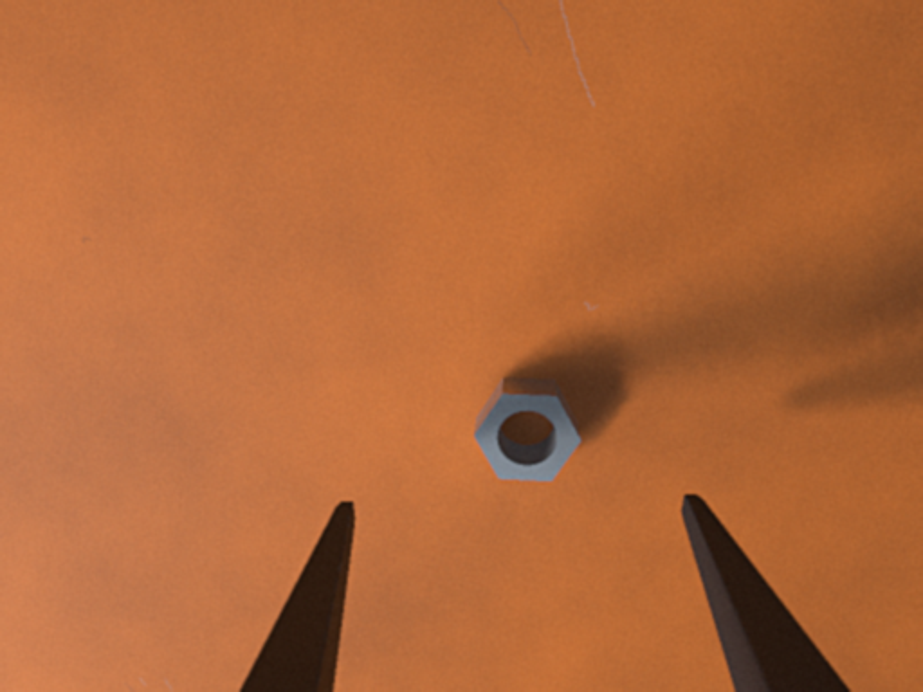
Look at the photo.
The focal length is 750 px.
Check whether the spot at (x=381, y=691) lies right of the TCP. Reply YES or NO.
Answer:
NO.
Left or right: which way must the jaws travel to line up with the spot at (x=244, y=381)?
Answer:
I'm going with left.
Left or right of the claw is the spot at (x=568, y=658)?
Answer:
Hmm, right.
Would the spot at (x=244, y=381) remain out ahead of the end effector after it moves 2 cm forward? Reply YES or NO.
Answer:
YES.
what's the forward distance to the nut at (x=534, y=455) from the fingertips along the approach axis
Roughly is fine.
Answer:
2 cm.
